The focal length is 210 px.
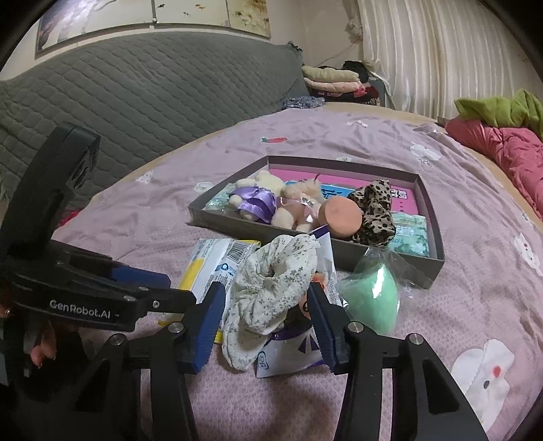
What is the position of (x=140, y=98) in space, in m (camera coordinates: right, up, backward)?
(-0.439, 0.464, -0.513)

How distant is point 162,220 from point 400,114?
1491 mm

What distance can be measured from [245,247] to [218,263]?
0.031 m

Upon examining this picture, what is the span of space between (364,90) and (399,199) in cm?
178.9

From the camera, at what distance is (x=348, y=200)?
0.184 metres

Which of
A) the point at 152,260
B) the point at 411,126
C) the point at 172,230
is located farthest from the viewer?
the point at 411,126

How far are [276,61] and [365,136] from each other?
1.114 metres

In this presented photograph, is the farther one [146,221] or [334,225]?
[146,221]

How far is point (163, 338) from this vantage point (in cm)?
6.6

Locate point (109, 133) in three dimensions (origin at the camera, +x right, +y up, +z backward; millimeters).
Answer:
(-494, 310, -459)

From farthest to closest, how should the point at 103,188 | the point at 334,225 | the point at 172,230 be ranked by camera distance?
the point at 103,188 → the point at 172,230 → the point at 334,225

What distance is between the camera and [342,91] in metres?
1.429

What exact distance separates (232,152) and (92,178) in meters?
0.437

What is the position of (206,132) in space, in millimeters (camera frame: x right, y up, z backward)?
(-261, 427, -793)

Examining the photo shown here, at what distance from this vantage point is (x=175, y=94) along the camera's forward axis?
62.5cm

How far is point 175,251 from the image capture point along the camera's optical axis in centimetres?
23.7

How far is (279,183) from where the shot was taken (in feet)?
0.939

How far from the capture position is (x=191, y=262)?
8.44 inches

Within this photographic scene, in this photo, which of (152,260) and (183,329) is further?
(152,260)

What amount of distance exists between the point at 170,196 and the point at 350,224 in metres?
0.323

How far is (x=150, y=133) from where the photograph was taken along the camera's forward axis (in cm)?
58.9

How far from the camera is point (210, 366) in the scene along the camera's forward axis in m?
0.132

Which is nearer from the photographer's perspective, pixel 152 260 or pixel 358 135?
pixel 152 260
